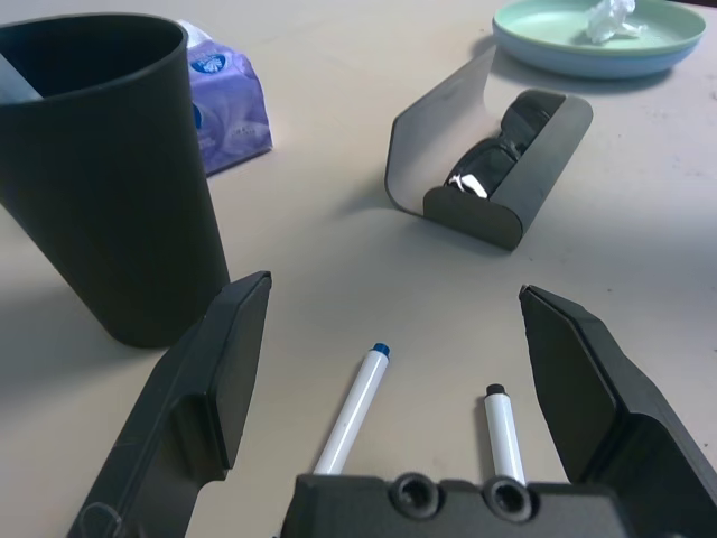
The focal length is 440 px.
camera depth of the spot at pixel (319, 246): 243 mm.
3D distance between the spot at pixel (121, 507) and the open case at (493, 168): 233 mm.
viewer distance to the open case at (493, 168): 246 mm.
the spot at pixel (199, 345) z-depth: 91 mm.
distance the spot at pixel (319, 246) to the spot at pixel (239, 228): 51 mm.
the spot at pixel (705, 220) or the spot at pixel (121, 507) in front: The spot at pixel (121, 507).
depth at the spot at pixel (239, 228): 255 mm.
